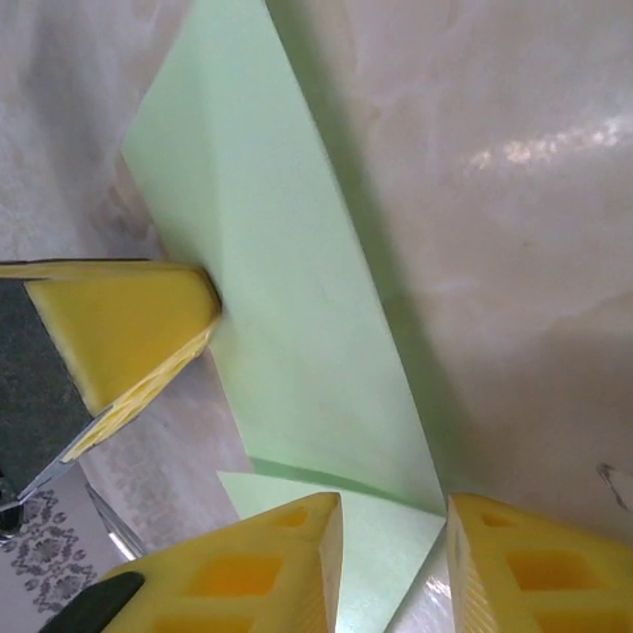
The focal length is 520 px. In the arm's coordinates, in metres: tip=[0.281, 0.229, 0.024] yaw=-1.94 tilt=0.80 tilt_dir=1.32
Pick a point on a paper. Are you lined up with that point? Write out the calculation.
Paper: at (389, 537)
Going straight down, the gripper lands at: (444, 477)
Error right in the image ≈ -0.016 m
Error up in the image ≈ -0.032 m
Image right, in the arm's axes = (cos(yaw), sin(yaw)) = (cos(-1.94), sin(-1.94)) = (-0.361, -0.933)
Image up, in the arm's axes = (-sin(yaw), cos(yaw)) = (0.933, -0.361)
Move = error right · image right + error up · image up = -0.016 · (-0.361, -0.933) + (-0.032) · (0.933, -0.361) = (-0.024, 0.026) m
Target = tip + move = (0.281, 0.229) + (-0.024, 0.026) = (0.257, 0.255) m
Distance to move = √((-0.024)² + 0.026²) = 0.035 m
Lined up (within 0.02 m)? 0.035 ≥ 0.02, so no
